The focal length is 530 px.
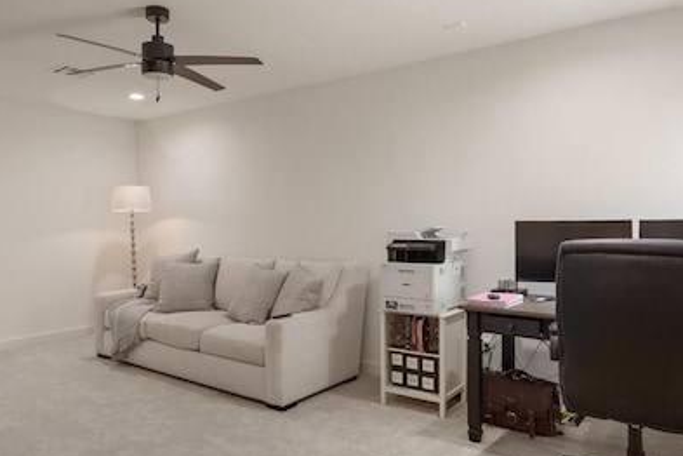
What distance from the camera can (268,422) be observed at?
3.29 meters

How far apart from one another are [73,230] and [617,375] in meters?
5.38

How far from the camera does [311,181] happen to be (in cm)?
476

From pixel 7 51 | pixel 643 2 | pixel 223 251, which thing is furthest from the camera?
pixel 223 251

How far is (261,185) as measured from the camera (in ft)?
16.9

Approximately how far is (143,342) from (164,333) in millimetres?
328

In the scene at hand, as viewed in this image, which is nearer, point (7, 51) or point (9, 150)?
point (7, 51)

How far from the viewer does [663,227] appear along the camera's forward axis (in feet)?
9.42

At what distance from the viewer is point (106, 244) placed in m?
6.02

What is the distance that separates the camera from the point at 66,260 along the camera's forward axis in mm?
5603

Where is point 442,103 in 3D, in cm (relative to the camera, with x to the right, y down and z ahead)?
(75, -93, 402)

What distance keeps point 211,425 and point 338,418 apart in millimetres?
793

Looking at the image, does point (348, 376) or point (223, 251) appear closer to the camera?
point (348, 376)

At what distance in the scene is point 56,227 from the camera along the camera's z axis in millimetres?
5518

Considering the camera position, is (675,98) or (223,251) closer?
(675,98)

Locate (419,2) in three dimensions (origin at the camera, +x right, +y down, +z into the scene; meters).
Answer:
(0.44, -1.26, 3.02)

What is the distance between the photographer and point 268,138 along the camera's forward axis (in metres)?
5.09

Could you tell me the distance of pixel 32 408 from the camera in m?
3.50

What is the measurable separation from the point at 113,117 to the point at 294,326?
12.8 feet

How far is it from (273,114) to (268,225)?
41.7 inches

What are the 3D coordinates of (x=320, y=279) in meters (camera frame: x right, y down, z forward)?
(-0.17, 0.41, 4.20)

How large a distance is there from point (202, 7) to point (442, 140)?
6.33 ft

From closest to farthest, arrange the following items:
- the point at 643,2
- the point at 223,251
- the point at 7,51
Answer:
the point at 643,2, the point at 7,51, the point at 223,251
